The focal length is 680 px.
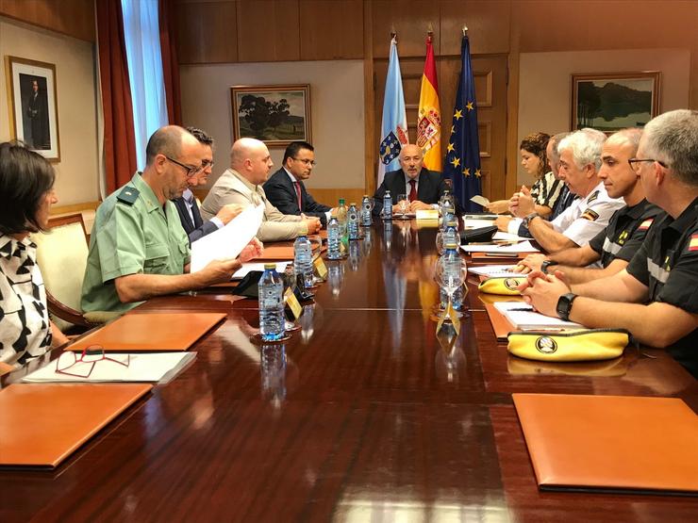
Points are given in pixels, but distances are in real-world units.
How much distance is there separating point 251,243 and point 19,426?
188 centimetres

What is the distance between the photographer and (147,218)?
2701 mm

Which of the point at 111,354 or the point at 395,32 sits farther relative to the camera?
the point at 395,32

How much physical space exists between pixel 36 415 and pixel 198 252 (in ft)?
4.55

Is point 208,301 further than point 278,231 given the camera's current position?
No

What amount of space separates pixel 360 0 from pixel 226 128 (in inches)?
74.5

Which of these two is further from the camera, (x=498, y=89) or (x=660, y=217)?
(x=498, y=89)

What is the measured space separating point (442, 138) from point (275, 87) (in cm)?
182

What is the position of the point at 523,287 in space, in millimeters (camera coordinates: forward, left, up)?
(2123, -543, -82)

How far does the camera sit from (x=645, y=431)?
1.09m

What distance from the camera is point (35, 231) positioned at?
2.02 meters

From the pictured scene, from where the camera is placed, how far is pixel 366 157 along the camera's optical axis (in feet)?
23.4

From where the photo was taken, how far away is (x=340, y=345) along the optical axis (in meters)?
1.69

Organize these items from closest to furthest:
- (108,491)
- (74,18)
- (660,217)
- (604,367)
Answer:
(108,491) → (604,367) → (660,217) → (74,18)

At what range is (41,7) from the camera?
191 inches

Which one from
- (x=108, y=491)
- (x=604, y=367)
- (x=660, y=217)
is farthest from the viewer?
(x=660, y=217)

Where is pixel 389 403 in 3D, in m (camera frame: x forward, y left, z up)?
(1.27, -0.07, -0.27)

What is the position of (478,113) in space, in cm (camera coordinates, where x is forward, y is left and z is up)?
(698, -133, 152)

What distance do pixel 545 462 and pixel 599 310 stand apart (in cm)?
89

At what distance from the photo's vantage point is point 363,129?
709 cm

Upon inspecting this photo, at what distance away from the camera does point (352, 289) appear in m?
2.42

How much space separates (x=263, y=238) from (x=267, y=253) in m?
0.52

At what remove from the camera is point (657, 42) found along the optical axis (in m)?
6.77
